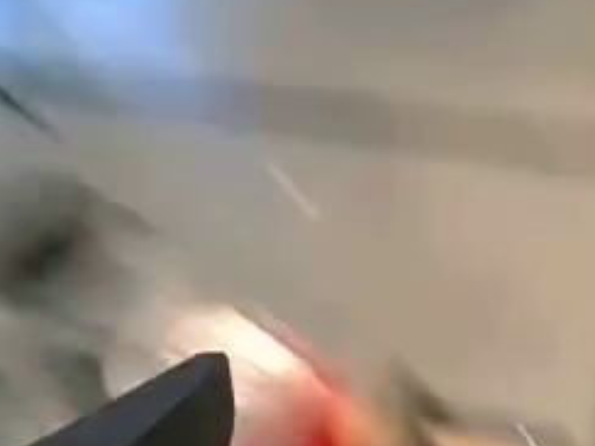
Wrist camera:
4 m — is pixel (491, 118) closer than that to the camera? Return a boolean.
True
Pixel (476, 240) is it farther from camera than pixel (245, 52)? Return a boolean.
False
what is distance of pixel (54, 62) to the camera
Approximately 2.3 m
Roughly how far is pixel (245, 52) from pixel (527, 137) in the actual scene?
Approximately 0.8 m
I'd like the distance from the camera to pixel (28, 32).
Approximately 2.4 m
